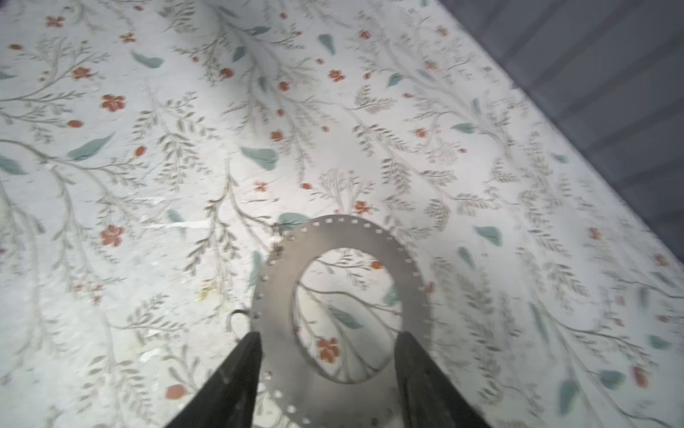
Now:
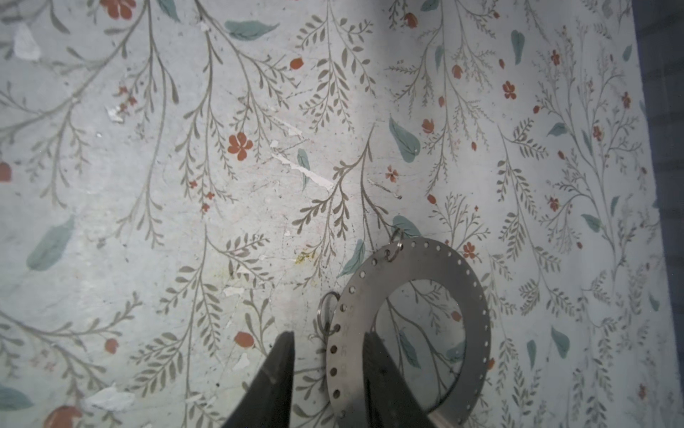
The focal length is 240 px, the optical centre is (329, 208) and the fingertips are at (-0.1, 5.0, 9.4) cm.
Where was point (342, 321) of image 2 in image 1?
[260, 326]
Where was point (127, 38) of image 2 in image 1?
out of view
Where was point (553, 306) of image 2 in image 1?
[465, 209]
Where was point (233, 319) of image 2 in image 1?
[158, 379]
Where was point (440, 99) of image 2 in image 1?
[279, 112]
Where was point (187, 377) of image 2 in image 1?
out of view
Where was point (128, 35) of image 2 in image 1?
out of view
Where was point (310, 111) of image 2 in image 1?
[166, 178]
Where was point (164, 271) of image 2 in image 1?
[75, 373]
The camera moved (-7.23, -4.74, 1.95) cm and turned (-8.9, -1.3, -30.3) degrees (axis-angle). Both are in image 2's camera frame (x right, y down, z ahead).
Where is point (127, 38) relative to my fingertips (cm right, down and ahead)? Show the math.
In image 1: out of view, so can't triangulate
Depth ≈ 12.4 cm
Right of the camera ≈ -10.4 cm
Down from the camera ≈ -8.2 cm
From the fingertips = (right, down, depth) - fingertips = (-10.4, -8.2, 12.4) - (-0.1, 5.0, 9.4) = (-10.3, -13.2, 3.0) cm
Between the fingers? no
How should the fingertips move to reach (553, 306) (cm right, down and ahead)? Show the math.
In image 1: (465, 209)
Lens distortion: small
With the camera's turn undone = (465, 209) rotated by (8.9, 1.3, 30.3) degrees = (461, 243)
Disparity in x = 461 - 553 = -92 px
Pixels from centre = 461 - 329 = 132 px
Depth = (focal length · move right - pixels from centre · move ahead) / disparity = (240 · (-7.23) - 132 · 1.95) / (-92) = (-1735.2 - 257.4) / (-92) = -1992.6 / (-92) = 21.7 cm
Right of the camera ≈ 20.3 cm
Down from the camera ≈ 8.3 cm
From the fingertips = (right, down, depth) - fingertips = (20.3, 8.3, 21.7) - (-0.1, 5.0, 9.4) = (20.4, 3.3, 12.3) cm
Between the fingers? no
